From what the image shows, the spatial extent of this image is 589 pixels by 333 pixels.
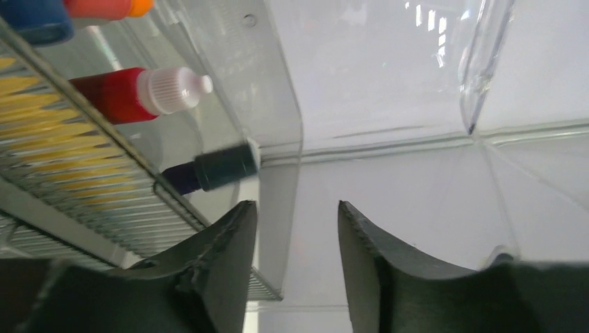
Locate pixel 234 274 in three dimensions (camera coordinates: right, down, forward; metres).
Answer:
(-0.021, 0.035, 0.101)

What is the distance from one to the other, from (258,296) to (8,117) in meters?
0.168

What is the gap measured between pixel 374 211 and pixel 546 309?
0.666 metres

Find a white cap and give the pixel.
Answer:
(170, 90)

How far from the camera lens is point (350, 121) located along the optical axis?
0.616m

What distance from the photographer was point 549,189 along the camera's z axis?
608 millimetres

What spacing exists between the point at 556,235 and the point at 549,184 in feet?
0.341

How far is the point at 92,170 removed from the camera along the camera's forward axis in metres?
0.105

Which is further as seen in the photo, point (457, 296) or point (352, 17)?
point (352, 17)

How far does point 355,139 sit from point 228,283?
0.609 m

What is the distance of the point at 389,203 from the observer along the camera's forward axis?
2.212 ft

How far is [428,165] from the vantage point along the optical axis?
682 millimetres

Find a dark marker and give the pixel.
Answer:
(211, 170)

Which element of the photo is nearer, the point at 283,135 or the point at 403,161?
the point at 283,135

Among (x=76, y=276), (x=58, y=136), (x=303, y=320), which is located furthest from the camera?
(x=303, y=320)

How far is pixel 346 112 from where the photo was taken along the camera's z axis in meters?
0.591

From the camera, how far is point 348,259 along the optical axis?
112 mm

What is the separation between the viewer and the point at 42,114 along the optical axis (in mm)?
88

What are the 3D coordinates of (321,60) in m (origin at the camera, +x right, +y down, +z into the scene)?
(0.037, -0.176, 0.484)
